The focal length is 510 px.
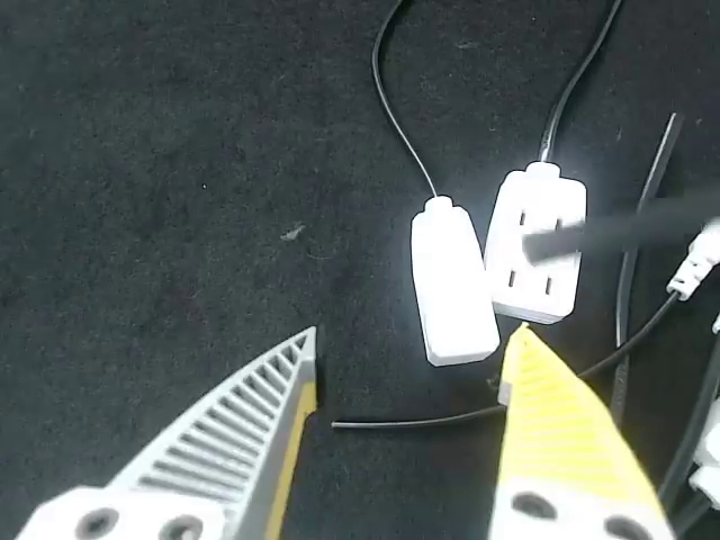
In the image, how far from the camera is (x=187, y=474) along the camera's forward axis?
0.086 meters

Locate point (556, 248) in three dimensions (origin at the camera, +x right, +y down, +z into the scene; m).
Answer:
(0.066, -0.005, 0.163)

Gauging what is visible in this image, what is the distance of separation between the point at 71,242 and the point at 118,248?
19mm

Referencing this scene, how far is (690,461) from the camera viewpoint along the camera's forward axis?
0.524 feet

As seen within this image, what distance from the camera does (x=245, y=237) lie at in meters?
0.191

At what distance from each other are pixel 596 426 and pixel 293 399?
2.40 inches

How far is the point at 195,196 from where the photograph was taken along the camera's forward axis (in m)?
0.196

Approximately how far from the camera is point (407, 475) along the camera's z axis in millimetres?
167

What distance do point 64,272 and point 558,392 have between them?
6.83 inches

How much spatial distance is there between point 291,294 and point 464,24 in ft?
0.425

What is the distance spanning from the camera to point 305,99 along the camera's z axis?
0.204m

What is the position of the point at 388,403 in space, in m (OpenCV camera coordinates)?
(0.013, 0.047, 0.173)

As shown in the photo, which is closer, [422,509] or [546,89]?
[422,509]

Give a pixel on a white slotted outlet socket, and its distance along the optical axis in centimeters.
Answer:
[530, 277], 16.2 centimeters

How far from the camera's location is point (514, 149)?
0.632 ft

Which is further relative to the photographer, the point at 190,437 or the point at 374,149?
the point at 374,149

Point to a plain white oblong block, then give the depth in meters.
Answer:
(453, 281), 0.155 meters

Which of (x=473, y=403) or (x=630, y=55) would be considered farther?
(x=630, y=55)

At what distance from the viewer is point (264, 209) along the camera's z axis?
19.3 centimetres
